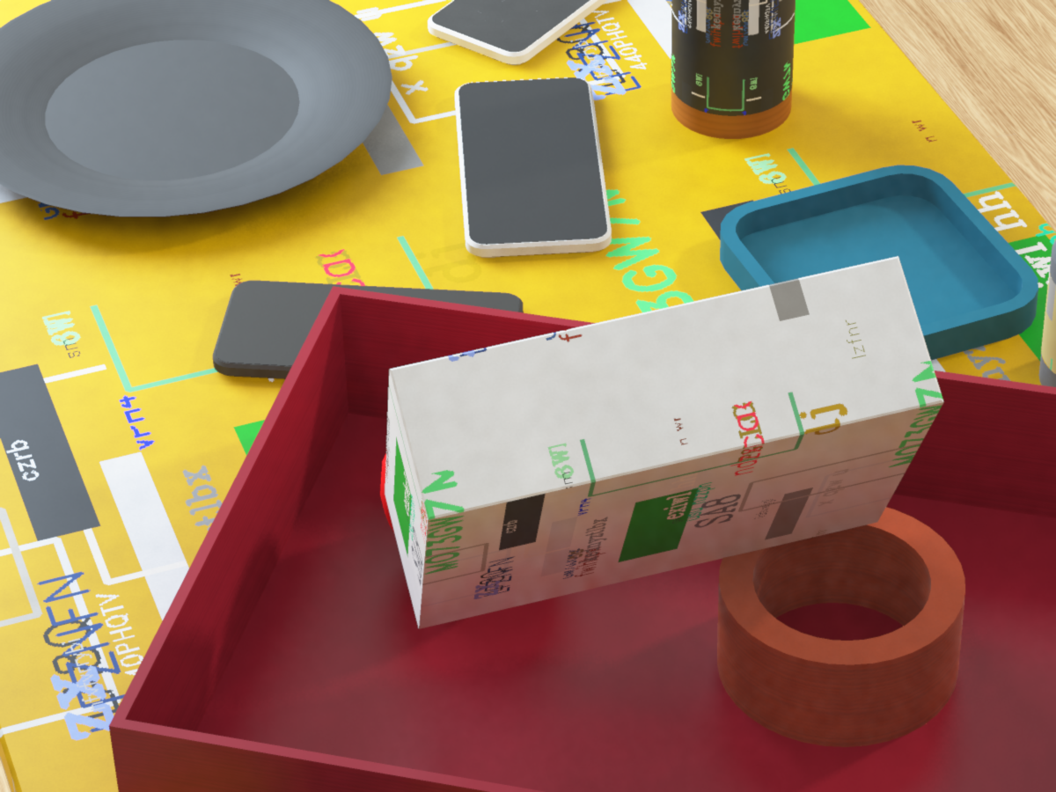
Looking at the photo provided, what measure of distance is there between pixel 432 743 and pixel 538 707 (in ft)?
0.162

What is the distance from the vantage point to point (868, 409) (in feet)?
3.987

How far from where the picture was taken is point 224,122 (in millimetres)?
1718

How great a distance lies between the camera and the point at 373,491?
4.838 ft

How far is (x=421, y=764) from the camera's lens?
4.380ft

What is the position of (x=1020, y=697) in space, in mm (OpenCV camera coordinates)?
(212, 130, 1359)

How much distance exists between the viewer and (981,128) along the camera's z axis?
9.804 feet

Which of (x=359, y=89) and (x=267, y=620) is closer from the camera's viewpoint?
(x=267, y=620)

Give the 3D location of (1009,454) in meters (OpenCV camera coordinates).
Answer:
(0.219, 0.027, 1.433)

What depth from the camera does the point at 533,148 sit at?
5.527 ft

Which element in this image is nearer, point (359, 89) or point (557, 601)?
point (557, 601)

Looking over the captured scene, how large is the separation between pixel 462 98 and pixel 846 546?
444mm

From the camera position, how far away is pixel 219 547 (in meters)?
1.348

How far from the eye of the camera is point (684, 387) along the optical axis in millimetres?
1214

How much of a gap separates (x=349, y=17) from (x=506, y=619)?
494 millimetres

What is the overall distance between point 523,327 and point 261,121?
0.317m

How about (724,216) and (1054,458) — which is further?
(724,216)
